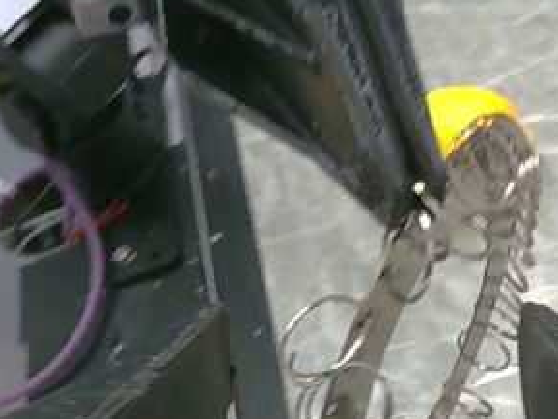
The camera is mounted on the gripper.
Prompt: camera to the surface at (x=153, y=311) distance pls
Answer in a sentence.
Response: It's about 50.0 cm away.

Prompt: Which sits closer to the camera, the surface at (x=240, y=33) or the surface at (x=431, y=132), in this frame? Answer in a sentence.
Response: The surface at (x=431, y=132) is the nearer one.

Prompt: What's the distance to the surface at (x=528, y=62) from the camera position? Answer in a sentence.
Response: It's roughly 52.8 cm from the lens.

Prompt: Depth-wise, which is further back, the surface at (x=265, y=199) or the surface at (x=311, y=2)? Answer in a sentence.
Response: The surface at (x=265, y=199) sits farther back.

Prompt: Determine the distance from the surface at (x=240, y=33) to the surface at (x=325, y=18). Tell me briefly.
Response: 4.1 cm

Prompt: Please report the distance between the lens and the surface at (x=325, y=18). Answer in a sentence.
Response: That's 15.3 cm.

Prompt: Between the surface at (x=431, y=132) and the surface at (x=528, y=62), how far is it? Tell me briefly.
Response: Estimated: 40.9 cm.

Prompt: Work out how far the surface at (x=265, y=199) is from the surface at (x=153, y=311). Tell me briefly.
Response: Roughly 10.5 cm in a straight line.

